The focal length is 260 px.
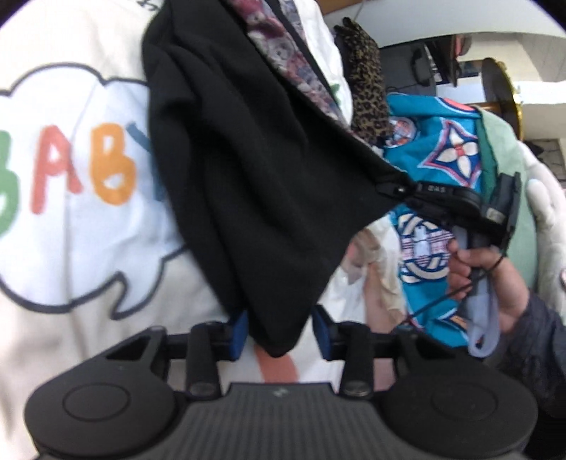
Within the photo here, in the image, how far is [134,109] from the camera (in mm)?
116

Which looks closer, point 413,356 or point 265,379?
point 413,356

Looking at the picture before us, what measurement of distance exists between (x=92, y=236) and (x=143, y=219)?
3.0 centimetres

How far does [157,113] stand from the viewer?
11.5cm

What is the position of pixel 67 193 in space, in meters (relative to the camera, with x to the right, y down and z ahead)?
(-0.097, -0.026, 0.087)

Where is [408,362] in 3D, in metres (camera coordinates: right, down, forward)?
(0.038, 0.034, 0.067)

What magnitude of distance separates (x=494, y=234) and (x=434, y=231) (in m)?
0.390

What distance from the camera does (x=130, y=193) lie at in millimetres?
115

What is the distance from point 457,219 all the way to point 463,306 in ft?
0.349

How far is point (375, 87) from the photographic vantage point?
43.7cm

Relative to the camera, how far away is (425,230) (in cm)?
60.9

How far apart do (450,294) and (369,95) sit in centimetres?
41.1

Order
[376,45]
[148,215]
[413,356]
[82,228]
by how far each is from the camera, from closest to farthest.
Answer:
[413,356] < [82,228] < [148,215] < [376,45]

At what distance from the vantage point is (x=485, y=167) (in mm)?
482

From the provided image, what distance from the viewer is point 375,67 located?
0.428 meters

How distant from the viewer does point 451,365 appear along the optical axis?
0.060 meters

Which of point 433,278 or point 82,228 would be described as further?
point 433,278

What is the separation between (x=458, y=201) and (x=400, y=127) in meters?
0.509

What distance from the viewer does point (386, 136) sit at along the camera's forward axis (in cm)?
52.9

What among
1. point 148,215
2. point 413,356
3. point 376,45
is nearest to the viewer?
point 413,356

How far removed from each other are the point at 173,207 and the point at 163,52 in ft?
0.345

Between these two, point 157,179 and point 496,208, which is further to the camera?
point 496,208

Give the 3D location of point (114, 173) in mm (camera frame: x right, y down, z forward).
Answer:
(-84, -38, 108)
